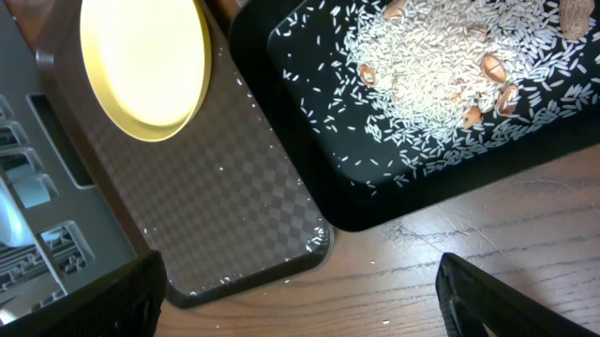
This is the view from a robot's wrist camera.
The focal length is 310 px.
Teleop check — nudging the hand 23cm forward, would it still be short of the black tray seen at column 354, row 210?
No
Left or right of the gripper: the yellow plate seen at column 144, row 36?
Left
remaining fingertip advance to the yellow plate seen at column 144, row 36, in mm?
273mm
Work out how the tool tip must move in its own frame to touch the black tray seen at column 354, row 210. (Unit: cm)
4.7cm right; 6.6cm down; 14.3cm forward
